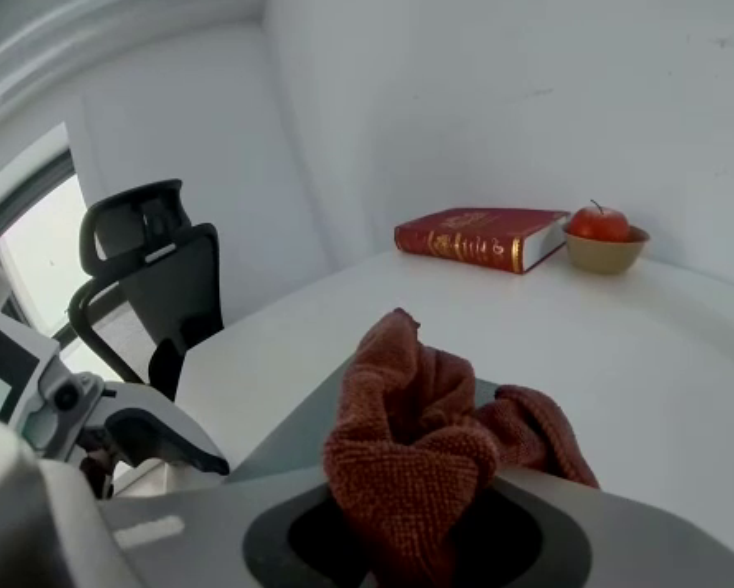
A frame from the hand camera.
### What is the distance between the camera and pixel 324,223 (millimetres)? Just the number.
1319

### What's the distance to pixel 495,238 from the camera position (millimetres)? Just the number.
296

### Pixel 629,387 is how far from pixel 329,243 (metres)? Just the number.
1.38

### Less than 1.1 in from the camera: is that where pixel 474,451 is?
no

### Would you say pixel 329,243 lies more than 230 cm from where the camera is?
no

